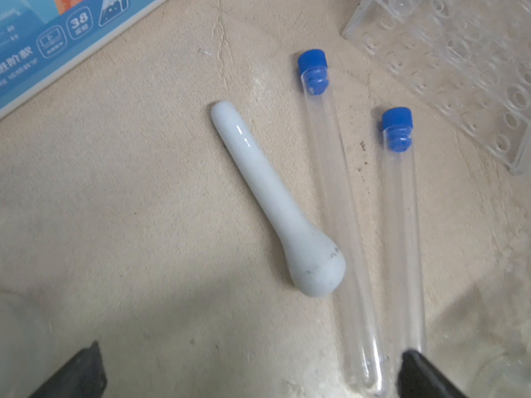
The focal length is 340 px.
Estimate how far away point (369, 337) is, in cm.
15.8
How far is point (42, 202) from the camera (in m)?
0.149
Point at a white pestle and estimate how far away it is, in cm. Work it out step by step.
Pixel: (277, 199)
Endpoints: (212, 122), (334, 291)
Size in the image = √((334 - 212)² + (291 - 122)²) = 208 px
Physical size ≈ 9.4 cm
Distance from the camera = focal length × physical size / size in the image = 340 × 9.4 / 208 = 15.4 cm
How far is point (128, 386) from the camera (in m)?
0.135
